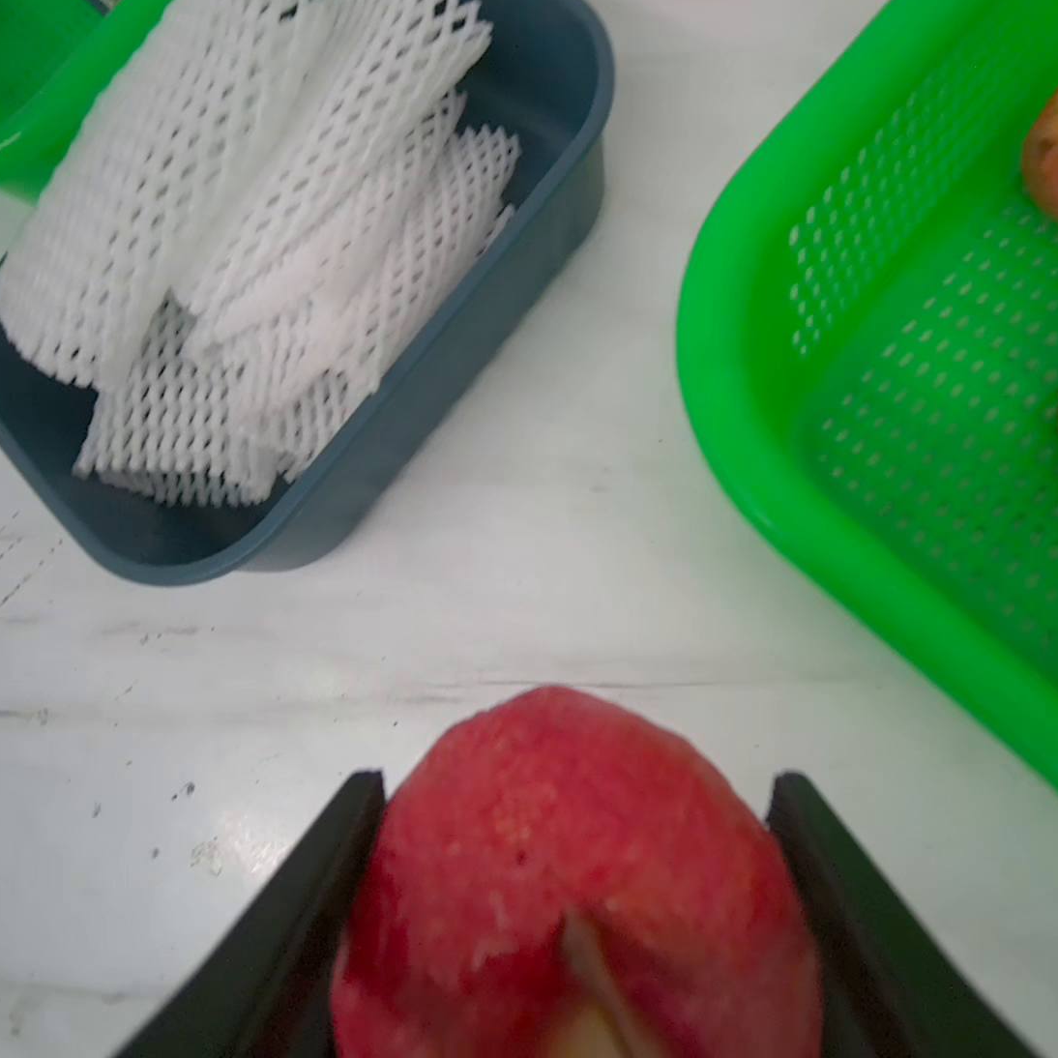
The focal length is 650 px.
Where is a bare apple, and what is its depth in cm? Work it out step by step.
Location: (573, 864)
Edges: (367, 872), (788, 872)
Size in pixels = 788 - 367 = 421 px
True size ~ 4.9 cm
Distance = focal length * true size / size in pixels = 650 * 4.9 / 421 = 7.6 cm
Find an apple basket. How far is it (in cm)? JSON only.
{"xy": [723, 379], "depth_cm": 15.7}
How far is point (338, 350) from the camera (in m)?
0.200
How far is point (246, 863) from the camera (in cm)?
23.8
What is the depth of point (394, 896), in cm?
7.2
